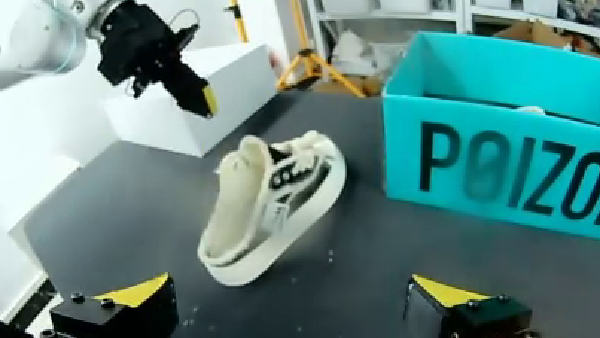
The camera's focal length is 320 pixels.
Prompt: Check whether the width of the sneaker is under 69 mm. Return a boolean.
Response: false

